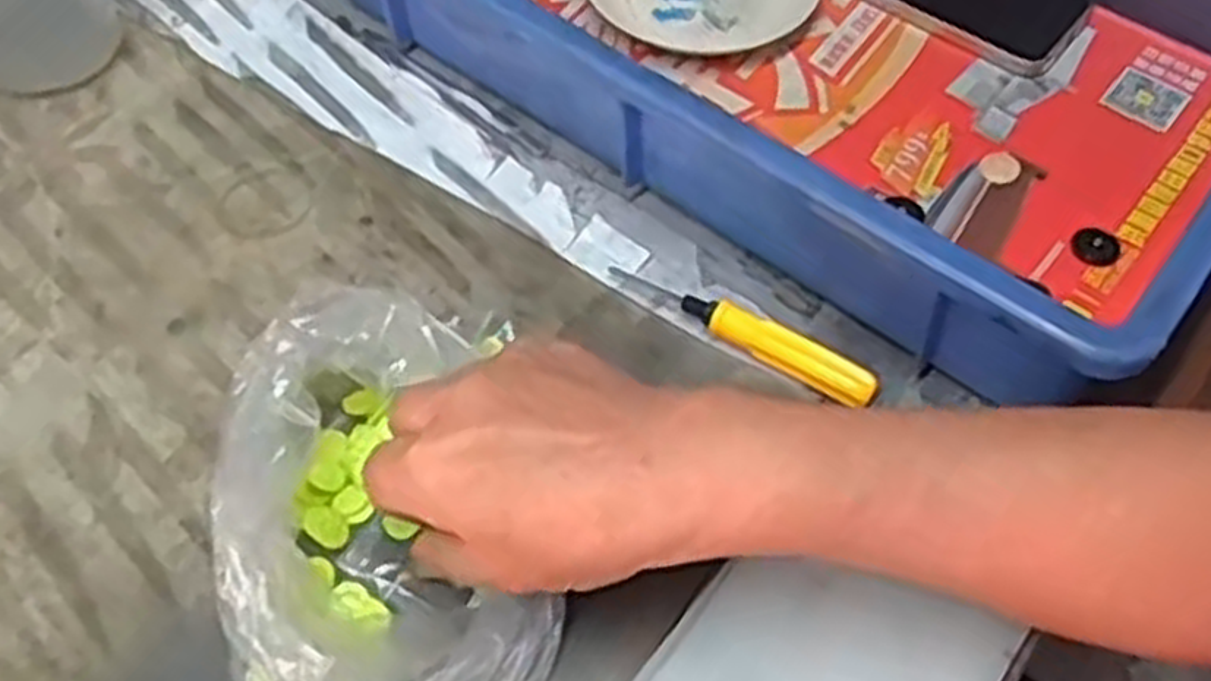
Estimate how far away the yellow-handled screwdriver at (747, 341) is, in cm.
44.7
